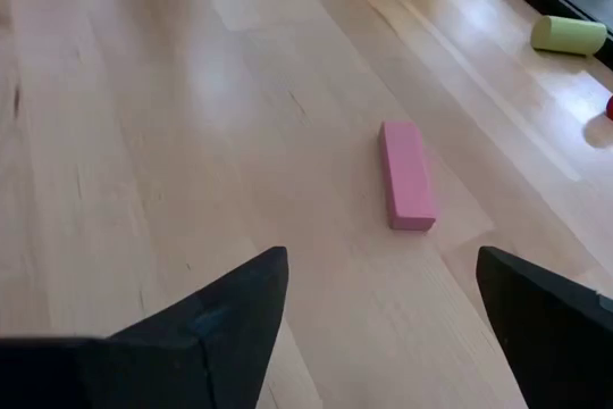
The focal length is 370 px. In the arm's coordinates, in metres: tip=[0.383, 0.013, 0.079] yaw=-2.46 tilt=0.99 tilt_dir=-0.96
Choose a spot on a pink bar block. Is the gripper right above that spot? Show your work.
Pink bar block: at (406, 176)
Where the gripper would land: (353, 345)
Gap right in the image: about 0.030 m
Gap up in the image: about 0.096 m
Image right, in the arm's axes = (cos(yaw), sin(yaw)) = (cos(-2.46), sin(-2.46)) = (-0.777, -0.630)
Image up, in the arm's axes = (-sin(yaw), cos(yaw)) = (0.630, -0.777)
Move = gap right * image right + gap up * image up = 0.030 * (-0.777, -0.630) + 0.096 * (0.630, -0.777) = (0.037, -0.093) m
Target = tip + move = (0.383, 0.013) + (0.037, -0.093) = (0.420, -0.080) m
Length of the move = sqrt(0.037^2 + (-0.093)^2) = 0.100 m
Lined up (within 0.02 m)? 0.100 >= 0.02, so no
